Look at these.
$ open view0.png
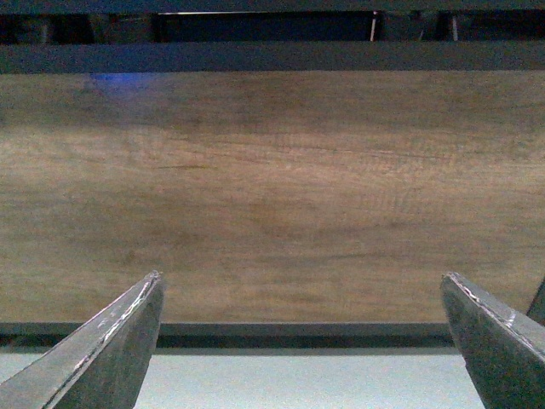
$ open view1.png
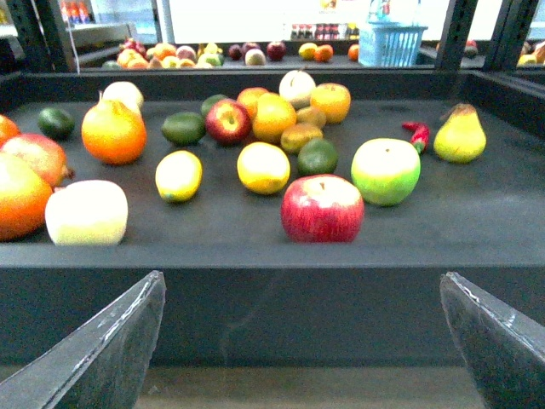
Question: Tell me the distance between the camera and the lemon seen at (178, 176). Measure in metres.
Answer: approx. 0.439 m

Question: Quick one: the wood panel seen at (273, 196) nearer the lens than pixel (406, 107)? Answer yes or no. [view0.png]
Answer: no

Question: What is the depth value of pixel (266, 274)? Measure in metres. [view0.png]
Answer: approx. 0.518 m

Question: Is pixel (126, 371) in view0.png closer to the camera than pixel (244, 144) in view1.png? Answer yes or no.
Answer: yes

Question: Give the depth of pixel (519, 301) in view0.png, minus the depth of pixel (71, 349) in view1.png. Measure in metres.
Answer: 0.460 m

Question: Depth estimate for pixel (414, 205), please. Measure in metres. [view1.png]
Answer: approx. 0.436 m

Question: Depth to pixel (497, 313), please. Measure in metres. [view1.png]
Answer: approx. 0.078 m

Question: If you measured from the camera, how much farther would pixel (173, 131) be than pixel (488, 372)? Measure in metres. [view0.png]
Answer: approx. 0.322 m

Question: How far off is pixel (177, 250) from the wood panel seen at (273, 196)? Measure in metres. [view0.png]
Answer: approx. 0.166 m

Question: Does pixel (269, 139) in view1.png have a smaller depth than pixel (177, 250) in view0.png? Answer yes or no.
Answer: no

